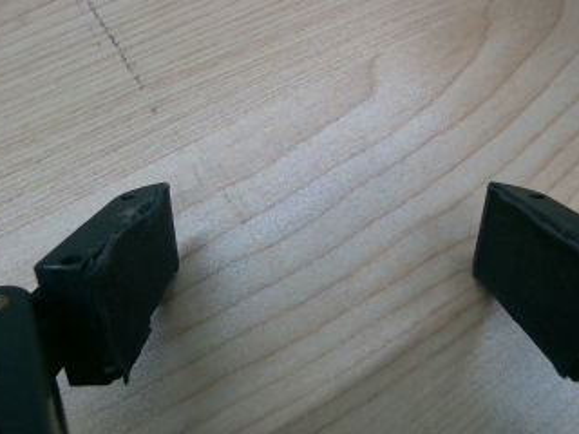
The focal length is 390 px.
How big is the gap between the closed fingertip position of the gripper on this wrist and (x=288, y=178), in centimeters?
1.9

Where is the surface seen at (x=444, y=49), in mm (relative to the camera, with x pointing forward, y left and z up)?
(132, -53, 57)

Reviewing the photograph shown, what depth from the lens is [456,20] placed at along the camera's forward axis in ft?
0.45

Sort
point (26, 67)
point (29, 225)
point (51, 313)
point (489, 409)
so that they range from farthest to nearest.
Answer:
point (26, 67) → point (29, 225) → point (489, 409) → point (51, 313)

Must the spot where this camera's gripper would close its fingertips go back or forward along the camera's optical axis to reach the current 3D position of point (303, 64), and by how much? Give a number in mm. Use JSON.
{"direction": "forward", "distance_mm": 18}

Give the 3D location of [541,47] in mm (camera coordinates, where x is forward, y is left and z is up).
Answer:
(132, -87, 58)

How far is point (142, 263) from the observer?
77 mm

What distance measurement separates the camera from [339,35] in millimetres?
135

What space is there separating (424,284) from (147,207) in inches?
2.69

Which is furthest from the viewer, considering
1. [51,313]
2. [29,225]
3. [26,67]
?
[26,67]

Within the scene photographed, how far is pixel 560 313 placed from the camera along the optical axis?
0.209 ft

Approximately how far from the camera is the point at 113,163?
0.376 feet

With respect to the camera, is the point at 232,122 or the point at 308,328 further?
the point at 232,122

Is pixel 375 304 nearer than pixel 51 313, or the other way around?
pixel 51 313

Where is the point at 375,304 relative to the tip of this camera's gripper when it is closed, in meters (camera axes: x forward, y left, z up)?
(-0.015, -0.008, -0.020)

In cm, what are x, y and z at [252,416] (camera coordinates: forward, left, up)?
(8.7, 0.8, -4.4)

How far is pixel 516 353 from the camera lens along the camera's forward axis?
91mm

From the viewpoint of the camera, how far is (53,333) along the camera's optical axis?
62mm

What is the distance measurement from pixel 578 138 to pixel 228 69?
11.1 centimetres

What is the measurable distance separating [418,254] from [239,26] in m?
0.10

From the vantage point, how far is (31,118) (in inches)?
4.79

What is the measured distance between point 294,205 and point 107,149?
0.190 ft

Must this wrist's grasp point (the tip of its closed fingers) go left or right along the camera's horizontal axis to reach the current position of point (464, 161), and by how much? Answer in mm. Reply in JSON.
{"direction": "right", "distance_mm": 38}

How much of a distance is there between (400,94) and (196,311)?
3.52 inches

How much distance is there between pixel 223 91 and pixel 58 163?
0.173 feet

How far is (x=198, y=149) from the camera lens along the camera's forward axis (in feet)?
0.38
